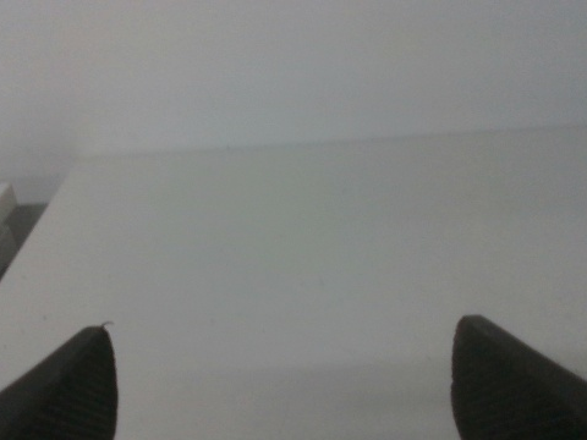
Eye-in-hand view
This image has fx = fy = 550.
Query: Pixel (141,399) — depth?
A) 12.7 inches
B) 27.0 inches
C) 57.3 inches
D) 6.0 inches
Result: A
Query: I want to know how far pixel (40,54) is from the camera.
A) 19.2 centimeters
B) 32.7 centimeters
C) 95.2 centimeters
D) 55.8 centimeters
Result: D
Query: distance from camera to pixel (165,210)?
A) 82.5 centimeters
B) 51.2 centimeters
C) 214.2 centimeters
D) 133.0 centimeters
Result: B
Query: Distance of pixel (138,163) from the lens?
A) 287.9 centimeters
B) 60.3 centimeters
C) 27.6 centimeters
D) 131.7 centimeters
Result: B
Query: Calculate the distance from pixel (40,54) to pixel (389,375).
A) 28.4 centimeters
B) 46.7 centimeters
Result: B
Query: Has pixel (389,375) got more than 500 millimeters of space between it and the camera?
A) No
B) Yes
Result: A
